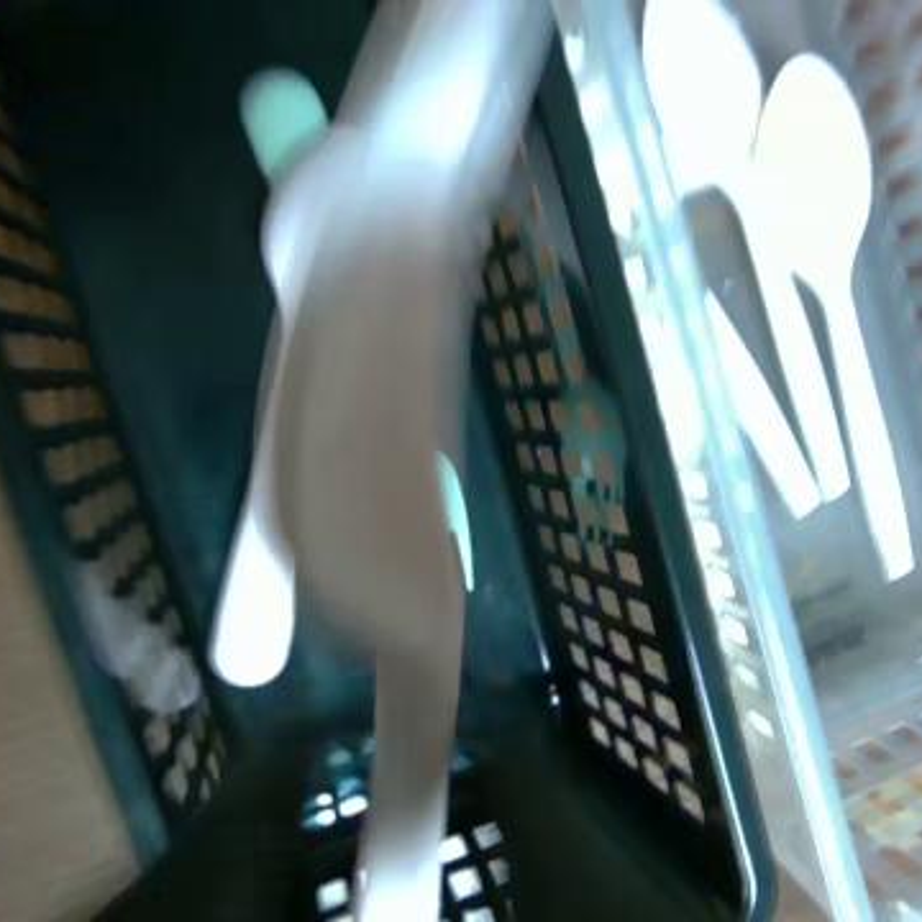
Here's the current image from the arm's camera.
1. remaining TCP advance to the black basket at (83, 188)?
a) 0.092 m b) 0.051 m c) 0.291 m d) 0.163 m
d
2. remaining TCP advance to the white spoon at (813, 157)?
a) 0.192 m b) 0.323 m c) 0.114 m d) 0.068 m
a
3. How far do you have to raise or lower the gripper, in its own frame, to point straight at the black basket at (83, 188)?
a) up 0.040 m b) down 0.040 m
a
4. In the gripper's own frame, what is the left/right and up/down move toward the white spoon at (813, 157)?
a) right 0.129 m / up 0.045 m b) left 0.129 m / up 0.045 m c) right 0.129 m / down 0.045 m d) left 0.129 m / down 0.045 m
a
